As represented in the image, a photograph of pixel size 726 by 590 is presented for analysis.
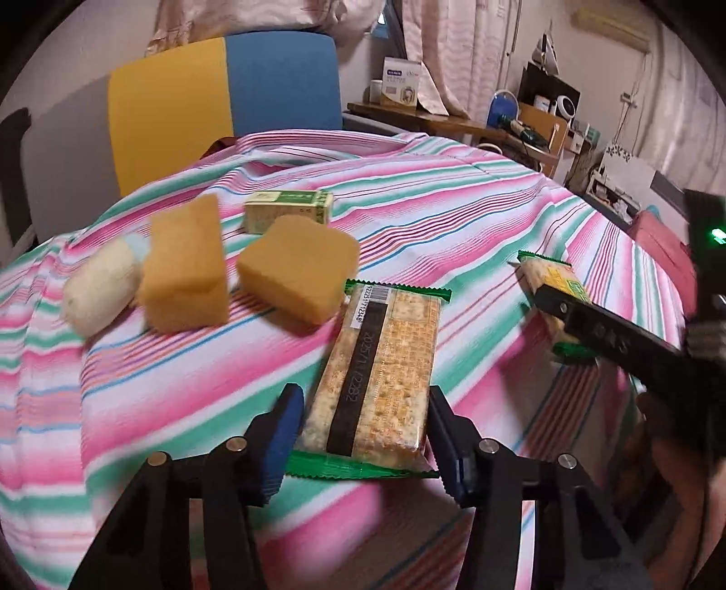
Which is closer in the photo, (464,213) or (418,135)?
(464,213)

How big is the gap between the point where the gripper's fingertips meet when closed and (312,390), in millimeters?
23

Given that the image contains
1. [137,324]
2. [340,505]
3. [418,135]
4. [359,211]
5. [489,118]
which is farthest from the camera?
[489,118]

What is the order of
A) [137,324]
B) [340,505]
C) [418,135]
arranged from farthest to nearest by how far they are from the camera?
[418,135], [137,324], [340,505]

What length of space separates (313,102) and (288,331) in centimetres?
88.5

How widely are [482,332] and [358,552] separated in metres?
0.142

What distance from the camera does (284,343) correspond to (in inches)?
5.86

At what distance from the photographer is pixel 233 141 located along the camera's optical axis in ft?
1.515

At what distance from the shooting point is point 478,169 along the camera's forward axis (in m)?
0.428

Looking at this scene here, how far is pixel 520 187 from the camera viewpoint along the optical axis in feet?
1.314

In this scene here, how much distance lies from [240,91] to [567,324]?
91.7cm

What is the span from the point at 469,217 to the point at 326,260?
20.4 centimetres

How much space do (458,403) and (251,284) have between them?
12.9cm

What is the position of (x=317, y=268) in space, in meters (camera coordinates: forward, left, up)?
(0.147, 0.023, 0.026)

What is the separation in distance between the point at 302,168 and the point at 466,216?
22.8cm

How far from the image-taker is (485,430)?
0.120 m

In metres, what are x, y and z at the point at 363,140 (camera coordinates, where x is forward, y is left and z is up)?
(0.449, -0.006, 0.333)

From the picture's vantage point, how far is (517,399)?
132mm

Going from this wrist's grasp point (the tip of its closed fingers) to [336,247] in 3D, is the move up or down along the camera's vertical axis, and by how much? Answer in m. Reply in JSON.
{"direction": "up", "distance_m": 0.076}

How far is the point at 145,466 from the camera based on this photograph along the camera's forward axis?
57mm

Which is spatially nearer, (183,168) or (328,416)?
(328,416)

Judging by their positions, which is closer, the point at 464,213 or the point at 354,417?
the point at 354,417

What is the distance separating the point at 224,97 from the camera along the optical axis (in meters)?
0.542

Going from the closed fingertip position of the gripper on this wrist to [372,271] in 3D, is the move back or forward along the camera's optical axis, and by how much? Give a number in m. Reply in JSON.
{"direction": "forward", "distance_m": 0.068}

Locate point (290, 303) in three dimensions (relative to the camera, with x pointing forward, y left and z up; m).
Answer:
(0.144, 0.037, 0.007)

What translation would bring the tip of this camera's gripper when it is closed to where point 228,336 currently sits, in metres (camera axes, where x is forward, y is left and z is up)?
(0.016, 0.075, 0.024)

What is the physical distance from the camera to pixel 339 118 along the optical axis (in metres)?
0.766
